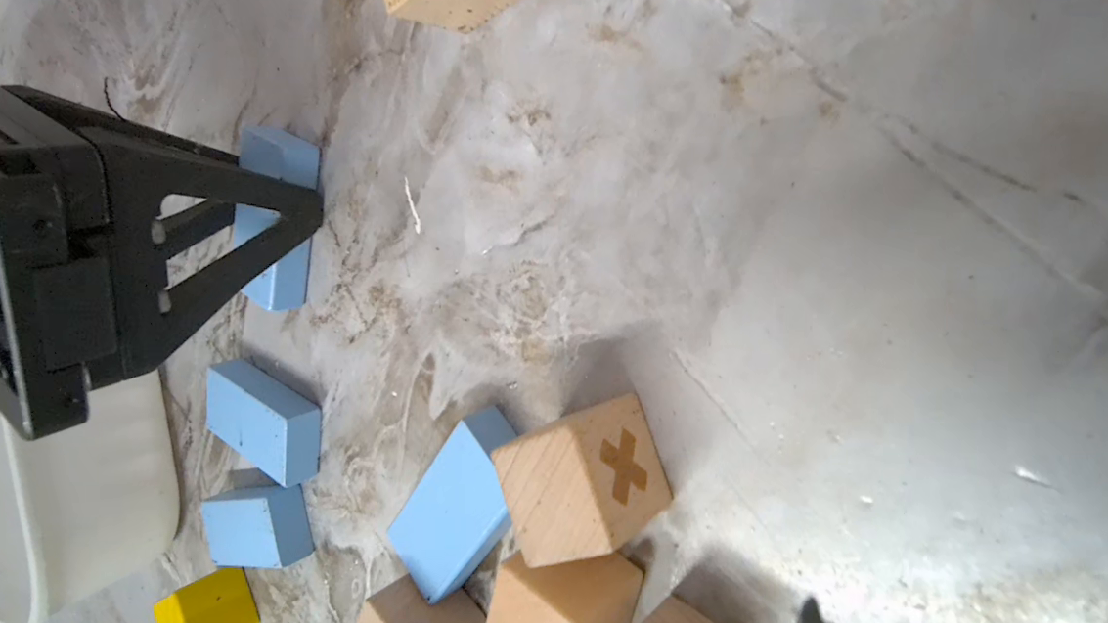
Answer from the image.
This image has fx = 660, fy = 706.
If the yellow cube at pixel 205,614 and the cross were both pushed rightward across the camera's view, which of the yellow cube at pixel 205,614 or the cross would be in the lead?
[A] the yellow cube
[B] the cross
[B] the cross
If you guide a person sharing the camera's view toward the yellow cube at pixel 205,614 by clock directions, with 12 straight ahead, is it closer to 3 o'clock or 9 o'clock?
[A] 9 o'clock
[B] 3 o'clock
[A] 9 o'clock
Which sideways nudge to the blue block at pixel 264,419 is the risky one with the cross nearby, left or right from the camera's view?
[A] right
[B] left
[A] right
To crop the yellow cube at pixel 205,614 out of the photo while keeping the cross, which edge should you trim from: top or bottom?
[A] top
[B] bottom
[B] bottom
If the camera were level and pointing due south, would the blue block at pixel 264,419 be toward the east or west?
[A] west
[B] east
[B] east
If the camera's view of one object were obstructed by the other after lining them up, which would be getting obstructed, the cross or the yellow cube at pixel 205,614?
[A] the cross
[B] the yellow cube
[B] the yellow cube
